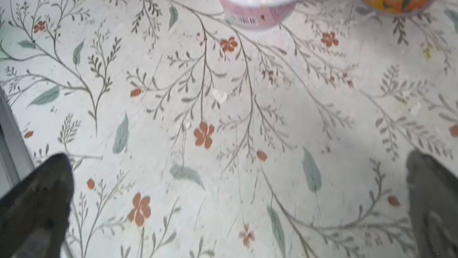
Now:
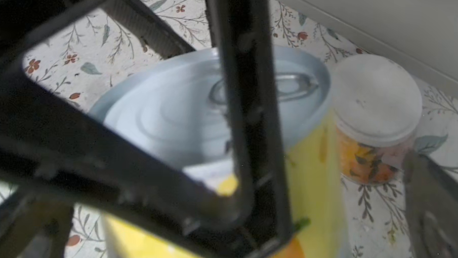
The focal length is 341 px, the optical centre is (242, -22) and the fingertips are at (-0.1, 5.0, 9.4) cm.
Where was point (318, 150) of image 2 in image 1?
out of view
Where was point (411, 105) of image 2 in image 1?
out of view
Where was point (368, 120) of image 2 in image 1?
out of view
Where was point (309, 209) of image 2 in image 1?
out of view
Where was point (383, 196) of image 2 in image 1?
[418, 23]
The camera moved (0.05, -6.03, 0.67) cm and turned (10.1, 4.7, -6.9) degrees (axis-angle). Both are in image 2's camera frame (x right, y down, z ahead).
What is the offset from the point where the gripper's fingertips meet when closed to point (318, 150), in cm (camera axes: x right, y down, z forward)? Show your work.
In image 1: out of view, so can't triangulate
Estimated depth ≈ 8.3 cm
Right of the camera ≈ 1.9 cm
Down from the camera ≈ 3.9 cm
Offset = (right, down, depth) − fingertips = (1.9, 3.9, 8.3) − (-0.1, 5.0, 9.4) = (2.0, -1.1, -1.1) cm
Is that point where the fingertips would close? maybe
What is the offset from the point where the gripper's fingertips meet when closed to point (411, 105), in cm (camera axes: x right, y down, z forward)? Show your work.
In image 1: out of view, so can't triangulate
Estimated depth ≈ 23.5 cm
Right of the camera ≈ 11.7 cm
Down from the camera ≈ 8.2 cm
Offset = (right, down, depth) − fingertips = (11.7, 8.2, 23.5) − (-0.1, 5.0, 9.4) = (11.8, 3.2, 14.1) cm
Is that point where the fingertips would close? no
